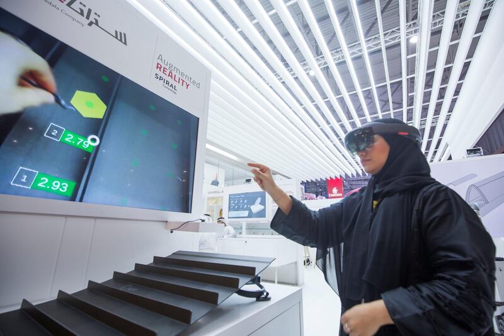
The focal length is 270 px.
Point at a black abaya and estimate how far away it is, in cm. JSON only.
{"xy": [403, 249], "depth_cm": 82.1}
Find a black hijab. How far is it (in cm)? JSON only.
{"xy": [358, 235], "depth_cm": 96.0}
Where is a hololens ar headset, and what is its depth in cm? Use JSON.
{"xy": [378, 128], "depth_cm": 104.1}
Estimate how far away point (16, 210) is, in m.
0.789
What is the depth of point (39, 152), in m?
0.835
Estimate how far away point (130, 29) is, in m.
1.176
